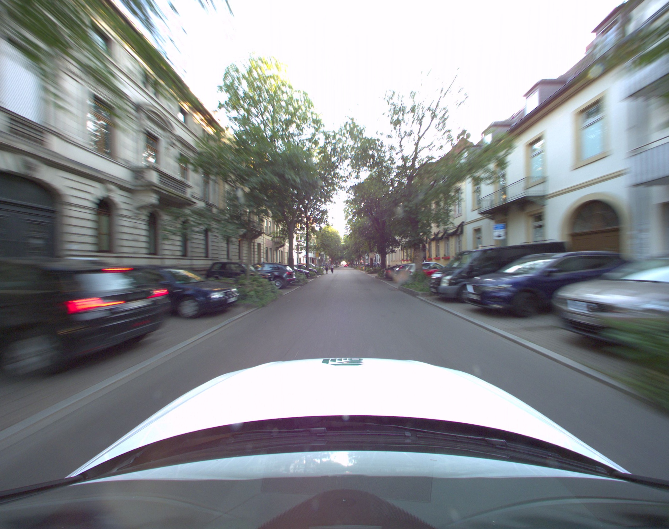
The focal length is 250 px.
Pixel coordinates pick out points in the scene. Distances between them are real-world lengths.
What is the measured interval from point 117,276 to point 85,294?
4.51ft

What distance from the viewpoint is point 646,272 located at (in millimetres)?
4284

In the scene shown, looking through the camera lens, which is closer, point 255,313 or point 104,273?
point 104,273

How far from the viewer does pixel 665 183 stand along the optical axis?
24.9 feet

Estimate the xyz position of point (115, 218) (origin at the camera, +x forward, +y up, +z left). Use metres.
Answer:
(10.88, 1.90, 9.71)

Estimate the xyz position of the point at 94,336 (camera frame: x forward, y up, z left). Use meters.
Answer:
(3.66, -1.07, 3.58)

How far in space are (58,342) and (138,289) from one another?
122cm

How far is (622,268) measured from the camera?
15.9 ft

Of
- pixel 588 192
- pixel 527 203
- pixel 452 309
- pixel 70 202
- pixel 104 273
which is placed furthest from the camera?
pixel 527 203

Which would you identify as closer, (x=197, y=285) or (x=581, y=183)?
(x=197, y=285)

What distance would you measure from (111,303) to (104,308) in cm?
12

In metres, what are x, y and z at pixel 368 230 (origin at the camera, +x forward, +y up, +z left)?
(28.23, 3.66, -3.32)

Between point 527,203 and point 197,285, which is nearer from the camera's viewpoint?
point 197,285

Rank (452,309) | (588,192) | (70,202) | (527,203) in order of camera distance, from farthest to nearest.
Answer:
(527,203) → (588,192) → (70,202) → (452,309)

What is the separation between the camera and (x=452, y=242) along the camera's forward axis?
22872 millimetres

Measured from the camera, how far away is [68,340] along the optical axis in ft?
11.4

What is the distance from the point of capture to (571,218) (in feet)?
36.7

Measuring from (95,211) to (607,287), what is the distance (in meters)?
16.3

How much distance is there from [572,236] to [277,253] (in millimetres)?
33633

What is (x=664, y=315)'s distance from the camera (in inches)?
136

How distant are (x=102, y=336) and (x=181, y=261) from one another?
1318 centimetres

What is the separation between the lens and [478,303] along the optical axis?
7300 mm

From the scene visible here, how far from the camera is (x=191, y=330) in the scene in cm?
611
